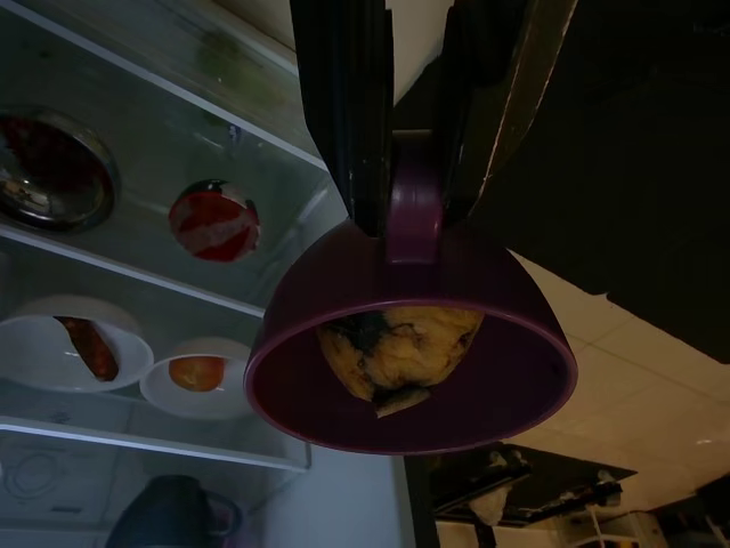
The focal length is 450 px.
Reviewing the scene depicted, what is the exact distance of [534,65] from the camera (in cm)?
6.4

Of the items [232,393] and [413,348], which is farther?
[232,393]

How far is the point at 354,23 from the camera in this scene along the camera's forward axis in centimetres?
6.3

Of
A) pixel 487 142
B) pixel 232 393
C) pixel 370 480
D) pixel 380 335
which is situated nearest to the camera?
pixel 487 142

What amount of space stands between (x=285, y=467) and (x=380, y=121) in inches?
15.47

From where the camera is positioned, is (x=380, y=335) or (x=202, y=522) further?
(x=202, y=522)

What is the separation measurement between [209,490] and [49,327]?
0.680ft

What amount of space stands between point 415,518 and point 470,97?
322mm

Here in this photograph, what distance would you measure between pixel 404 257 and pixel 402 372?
0.052 meters

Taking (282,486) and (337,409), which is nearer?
(337,409)

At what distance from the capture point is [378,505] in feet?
1.134

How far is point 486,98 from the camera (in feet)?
0.218

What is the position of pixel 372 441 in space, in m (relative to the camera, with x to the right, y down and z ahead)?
(0.004, 0.057, 0.161)

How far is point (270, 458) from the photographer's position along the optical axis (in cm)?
40.2

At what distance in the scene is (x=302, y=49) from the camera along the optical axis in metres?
0.067

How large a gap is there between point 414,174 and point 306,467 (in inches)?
15.59

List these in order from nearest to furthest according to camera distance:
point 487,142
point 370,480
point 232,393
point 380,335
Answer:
point 487,142 < point 380,335 < point 370,480 < point 232,393

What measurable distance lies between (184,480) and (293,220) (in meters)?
0.325

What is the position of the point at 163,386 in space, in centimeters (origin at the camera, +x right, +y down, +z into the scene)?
(-20.1, 10.6, 45.5)

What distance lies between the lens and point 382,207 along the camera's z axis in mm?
85

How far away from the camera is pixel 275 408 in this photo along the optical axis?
13.9 cm

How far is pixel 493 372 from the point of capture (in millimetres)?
154

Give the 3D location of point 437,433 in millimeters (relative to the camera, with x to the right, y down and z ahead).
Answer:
(26, 53, 159)
